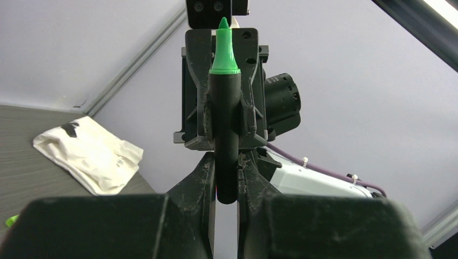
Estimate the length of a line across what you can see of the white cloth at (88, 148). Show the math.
Physical span ≈ 22.3 cm
Endpoints: (60, 126), (128, 180)
Span in the image = √((128 - 60)² + (180 - 126)²) = 87 px
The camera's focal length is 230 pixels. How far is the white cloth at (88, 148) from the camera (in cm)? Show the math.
Distance from the camera = focal length · physical span / span in the image = 230 · 22.3 / 87 = 59.0 cm
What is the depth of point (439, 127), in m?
0.69
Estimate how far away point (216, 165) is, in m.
0.13
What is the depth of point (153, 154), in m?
0.81
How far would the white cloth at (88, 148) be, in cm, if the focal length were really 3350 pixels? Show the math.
Distance from the camera = focal length · physical span / span in the image = 3350 · 22.3 / 87 = 858.7 cm
